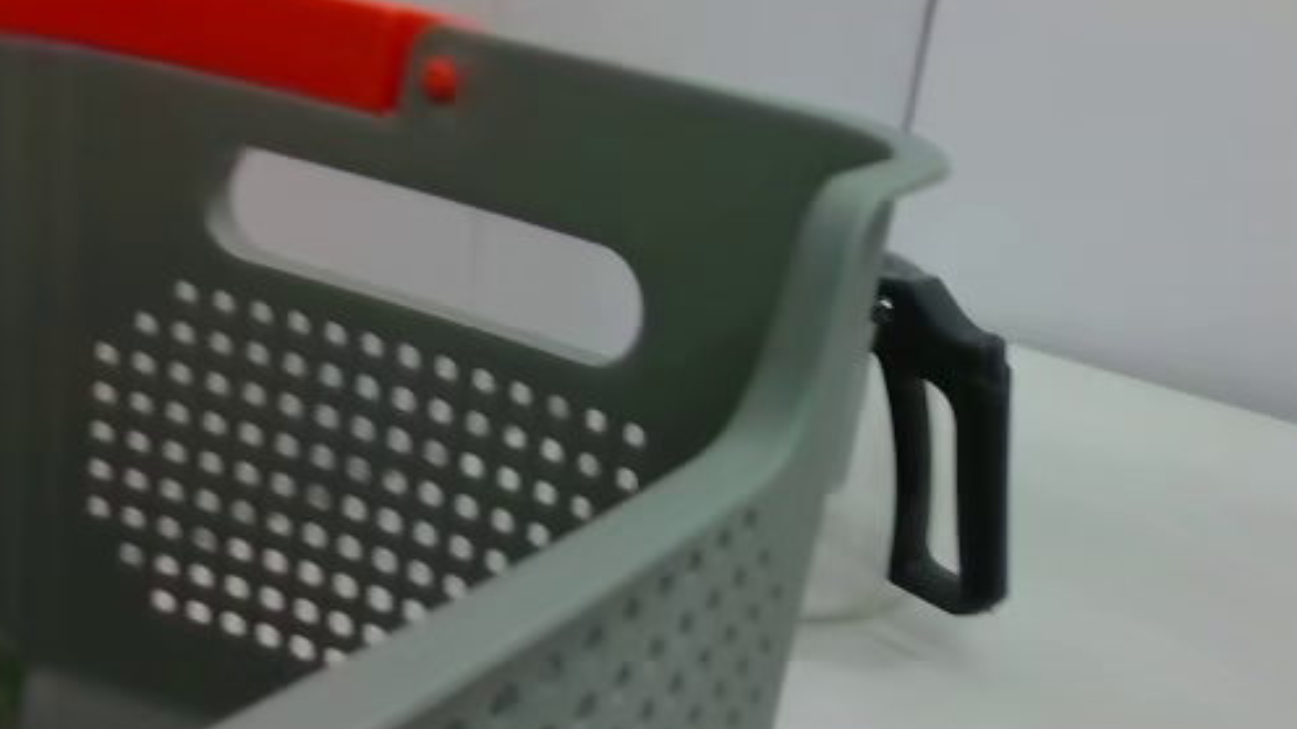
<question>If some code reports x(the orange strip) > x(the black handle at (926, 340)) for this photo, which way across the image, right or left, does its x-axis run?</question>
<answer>left</answer>
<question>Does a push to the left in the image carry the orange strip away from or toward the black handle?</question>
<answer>away from</answer>
